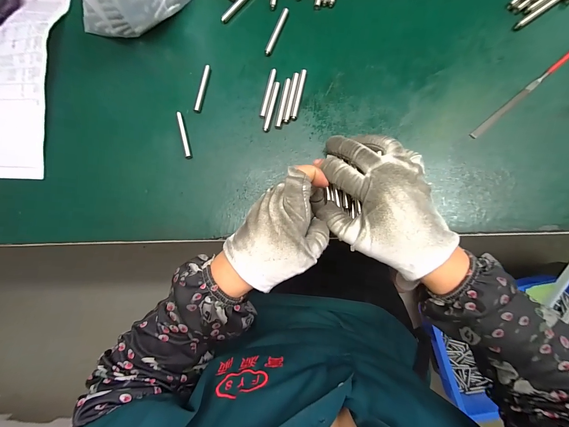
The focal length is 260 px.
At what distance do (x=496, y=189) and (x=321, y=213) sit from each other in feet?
0.587

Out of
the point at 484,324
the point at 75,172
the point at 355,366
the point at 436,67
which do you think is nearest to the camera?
the point at 484,324

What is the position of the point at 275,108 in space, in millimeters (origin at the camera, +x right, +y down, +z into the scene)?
(-10, -119, 299)

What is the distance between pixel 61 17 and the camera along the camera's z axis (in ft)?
1.158

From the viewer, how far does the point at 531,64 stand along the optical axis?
0.270 metres

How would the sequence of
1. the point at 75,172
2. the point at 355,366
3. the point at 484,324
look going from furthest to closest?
1. the point at 75,172
2. the point at 355,366
3. the point at 484,324

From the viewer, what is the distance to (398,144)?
0.242 metres

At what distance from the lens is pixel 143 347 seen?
24.1cm

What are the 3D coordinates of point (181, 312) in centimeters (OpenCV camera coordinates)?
(-9.1, 8.7, 23.2)

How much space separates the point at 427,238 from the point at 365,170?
0.251 feet

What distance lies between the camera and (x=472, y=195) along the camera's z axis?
26.5 centimetres

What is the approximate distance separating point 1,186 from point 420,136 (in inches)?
19.89

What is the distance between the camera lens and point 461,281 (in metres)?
0.213

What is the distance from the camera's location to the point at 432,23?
292 mm

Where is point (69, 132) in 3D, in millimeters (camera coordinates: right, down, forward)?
(-279, -105, 341)

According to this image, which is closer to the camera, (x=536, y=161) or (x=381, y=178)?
(x=381, y=178)

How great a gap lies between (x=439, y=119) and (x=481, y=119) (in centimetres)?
4.0

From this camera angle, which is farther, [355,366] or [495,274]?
[355,366]

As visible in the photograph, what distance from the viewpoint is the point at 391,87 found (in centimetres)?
28.9

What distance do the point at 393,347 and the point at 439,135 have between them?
0.925 feet

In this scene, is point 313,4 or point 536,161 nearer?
point 536,161

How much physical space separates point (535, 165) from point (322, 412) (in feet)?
0.983

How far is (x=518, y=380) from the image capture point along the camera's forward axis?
0.689 feet
